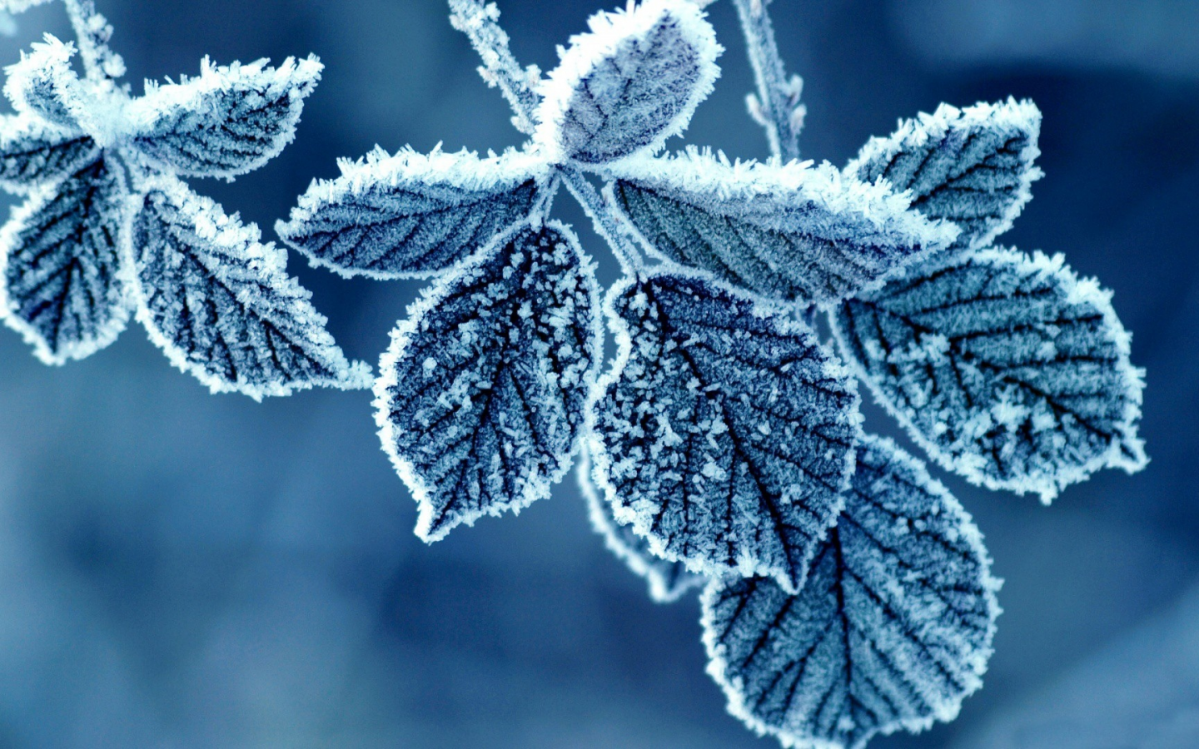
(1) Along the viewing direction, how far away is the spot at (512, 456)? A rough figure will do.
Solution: 114 millimeters
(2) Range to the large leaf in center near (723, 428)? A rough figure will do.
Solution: 116 millimeters
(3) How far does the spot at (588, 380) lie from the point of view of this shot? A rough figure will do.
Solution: 116 millimeters
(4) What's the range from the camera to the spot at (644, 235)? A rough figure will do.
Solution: 118 millimeters
